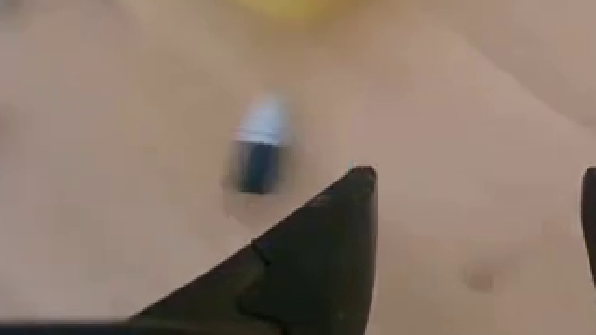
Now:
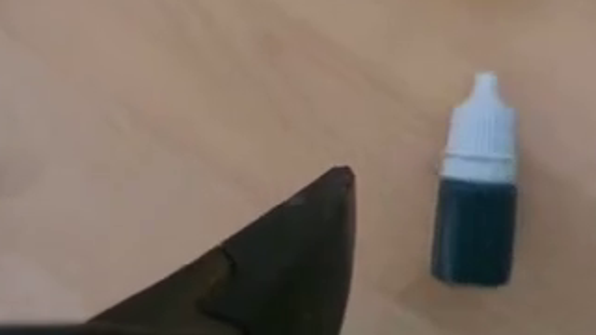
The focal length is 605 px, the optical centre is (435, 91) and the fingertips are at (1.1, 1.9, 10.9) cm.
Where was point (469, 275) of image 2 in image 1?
[249, 188]
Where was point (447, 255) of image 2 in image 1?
[239, 178]
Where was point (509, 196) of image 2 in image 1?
[270, 151]
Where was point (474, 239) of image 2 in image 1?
[253, 170]
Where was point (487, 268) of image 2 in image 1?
[255, 184]
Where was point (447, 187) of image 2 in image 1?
[240, 144]
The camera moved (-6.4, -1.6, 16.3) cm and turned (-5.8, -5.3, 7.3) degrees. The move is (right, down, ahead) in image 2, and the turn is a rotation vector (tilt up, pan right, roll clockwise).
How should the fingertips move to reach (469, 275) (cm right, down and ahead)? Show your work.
In image 1: (249, 188)
Lens distortion: small
With the camera's turn undone = (249, 188) rotated by (5.8, 5.3, -7.3) degrees = (320, 143)
Disparity in x = 320 − 469 = -149 px
Pixels from centre = 320 − 435 = -115 px
Depth = (focal length × move right − pixels from centre × move ahead) / disparity = (605 × (-6.4) − (-115) × 16.3) / (-149) = (-3872 − (-1874.5)) / (-149) = -1997.5 / (-149) = 13.4 cm
Right of the camera = (x − centre x) × depth / focal length = (469 − 435) × 13.4 / 605 = 0.8 cm
Down from the camera = (y − centre y) × depth / focal length = (275 − 91) × 13.4 / 605 = 4.1 cm
From the fingertips = (right, down, depth) − fingertips = (0.8, 4.1, 13.4) − (1.1, 1.9, 10.9) = (-0.3, 2.2, 2.5) cm
Between the fingers? no
